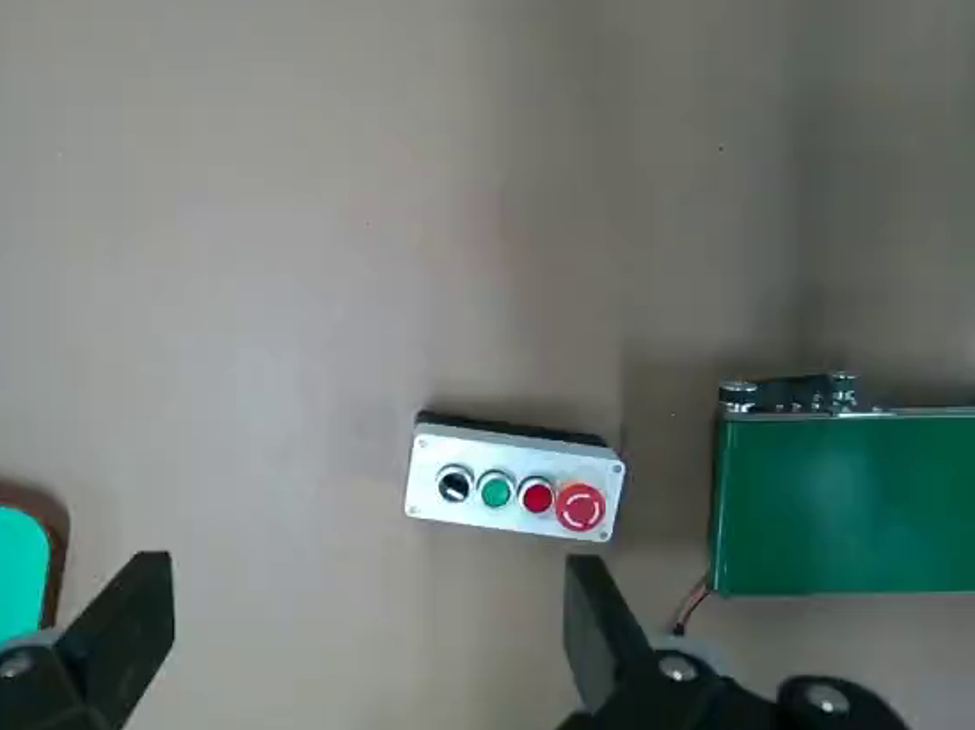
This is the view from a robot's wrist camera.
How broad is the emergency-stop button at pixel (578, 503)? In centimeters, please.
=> 3.8 cm.
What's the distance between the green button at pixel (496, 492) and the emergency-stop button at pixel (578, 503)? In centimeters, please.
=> 6.3 cm.
